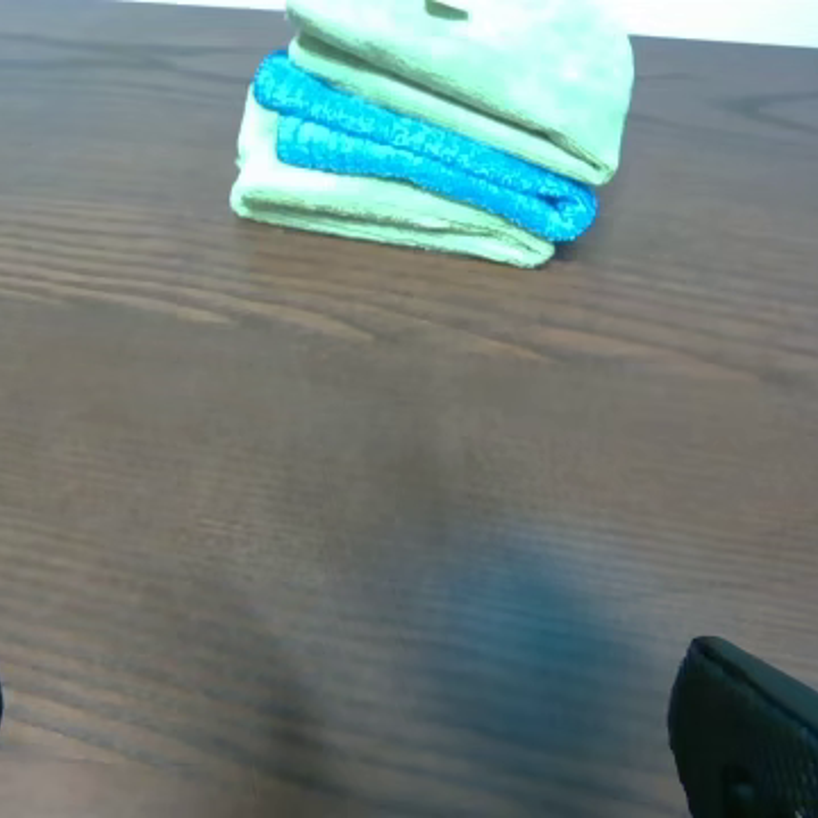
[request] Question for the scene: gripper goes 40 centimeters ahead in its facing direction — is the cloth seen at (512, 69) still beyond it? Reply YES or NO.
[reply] NO.
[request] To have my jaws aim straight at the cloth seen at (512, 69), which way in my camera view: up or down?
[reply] It's up.
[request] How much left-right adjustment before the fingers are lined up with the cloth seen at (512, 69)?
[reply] 7.6 centimeters to the right, approximately.
